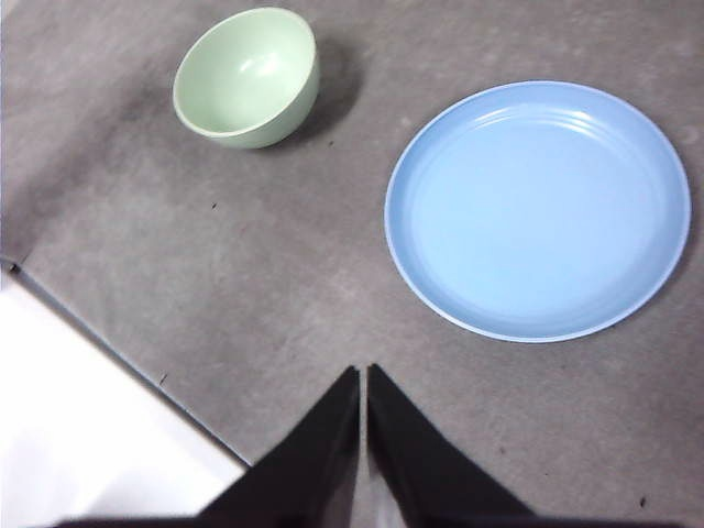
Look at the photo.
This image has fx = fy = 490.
The lateral offset of the plate located at (538, 210) from the gripper fingertips is 0.130 meters right.
Along the gripper's pointing direction, the plate located at (538, 210) lies ahead of the fingertips by 0.250 meters.
